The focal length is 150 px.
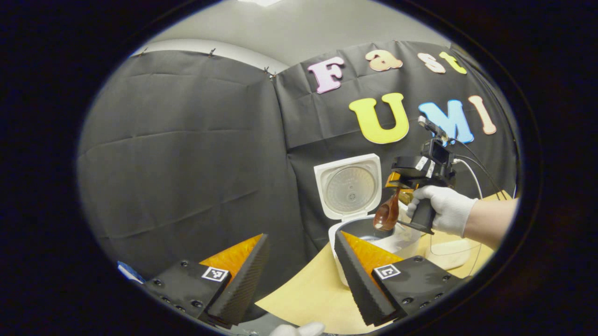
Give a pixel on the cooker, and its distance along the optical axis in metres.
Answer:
(355,224), 0.531 metres

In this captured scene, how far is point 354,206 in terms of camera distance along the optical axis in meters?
0.58

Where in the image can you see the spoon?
(387, 213)

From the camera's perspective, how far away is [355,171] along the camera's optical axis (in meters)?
0.53

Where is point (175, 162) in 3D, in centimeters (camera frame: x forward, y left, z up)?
(51.1, 56.0, 3.6)

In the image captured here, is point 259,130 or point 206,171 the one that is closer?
point 206,171

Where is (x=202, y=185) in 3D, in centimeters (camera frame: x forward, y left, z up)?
(60.7, 46.2, -8.7)

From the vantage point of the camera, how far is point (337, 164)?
0.52 meters

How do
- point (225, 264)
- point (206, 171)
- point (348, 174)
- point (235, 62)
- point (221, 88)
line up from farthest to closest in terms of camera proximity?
point (235, 62) → point (221, 88) → point (206, 171) → point (348, 174) → point (225, 264)

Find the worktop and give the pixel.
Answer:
(317, 289)

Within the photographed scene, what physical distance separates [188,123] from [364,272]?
0.85 m

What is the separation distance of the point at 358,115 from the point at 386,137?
22.9 cm

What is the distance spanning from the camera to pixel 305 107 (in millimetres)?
1008

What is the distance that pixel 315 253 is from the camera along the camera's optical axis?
1.13 m

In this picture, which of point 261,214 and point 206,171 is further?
point 261,214

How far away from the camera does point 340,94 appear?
86.1 centimetres

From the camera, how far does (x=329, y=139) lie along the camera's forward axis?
0.93 meters

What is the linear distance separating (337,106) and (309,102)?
220 millimetres

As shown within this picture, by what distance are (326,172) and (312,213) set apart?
2.208ft

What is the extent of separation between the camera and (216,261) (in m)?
0.08
